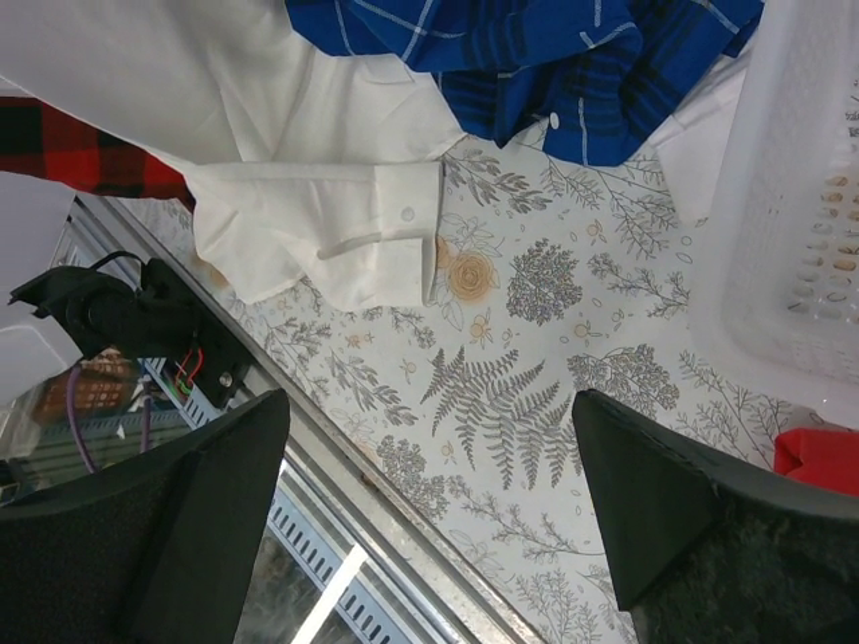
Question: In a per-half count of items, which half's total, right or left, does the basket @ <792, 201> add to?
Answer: Right

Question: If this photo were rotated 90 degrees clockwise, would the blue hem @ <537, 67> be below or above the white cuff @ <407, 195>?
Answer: Below

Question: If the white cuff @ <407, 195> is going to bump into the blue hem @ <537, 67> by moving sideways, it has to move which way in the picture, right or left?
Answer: Right

